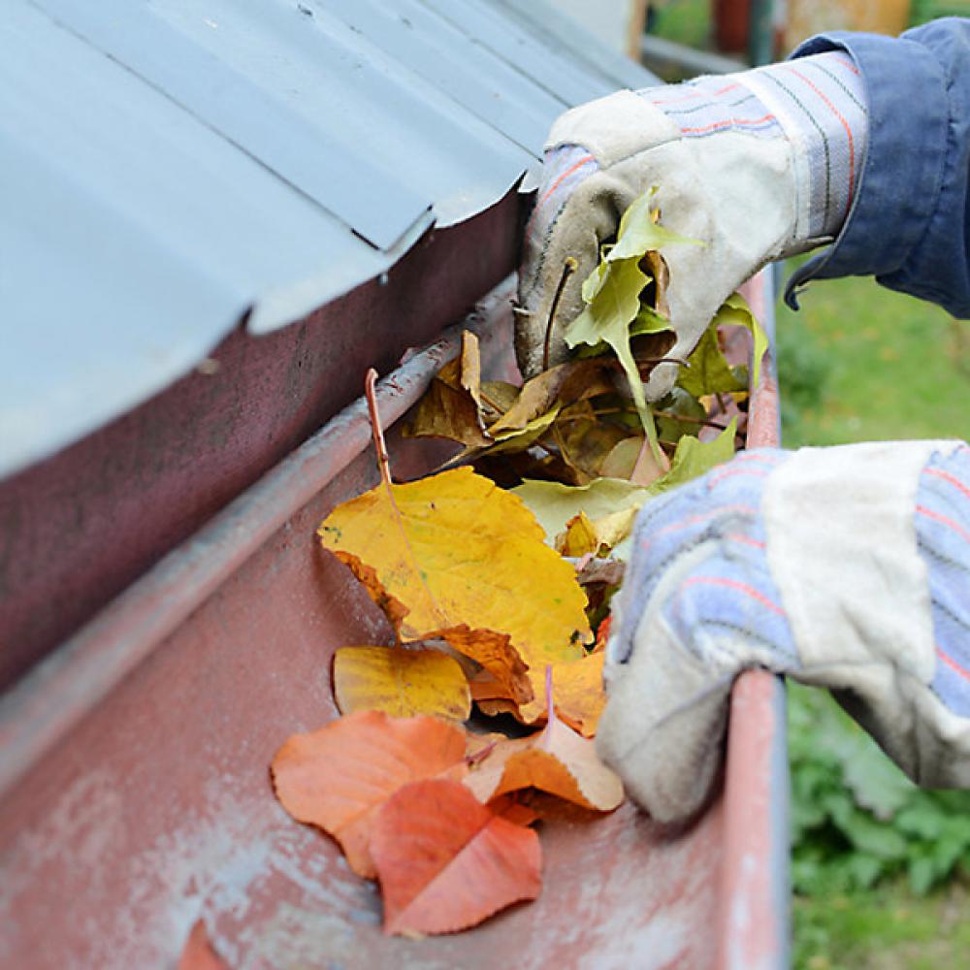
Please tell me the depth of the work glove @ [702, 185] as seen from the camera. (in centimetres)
About 78.3 cm from the camera.
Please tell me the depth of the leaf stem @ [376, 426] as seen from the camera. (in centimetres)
About 68.9 cm from the camera.
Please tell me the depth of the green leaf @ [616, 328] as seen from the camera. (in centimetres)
About 75.0 cm from the camera.
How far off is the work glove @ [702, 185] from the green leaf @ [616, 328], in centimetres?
Close to 8.0 cm.
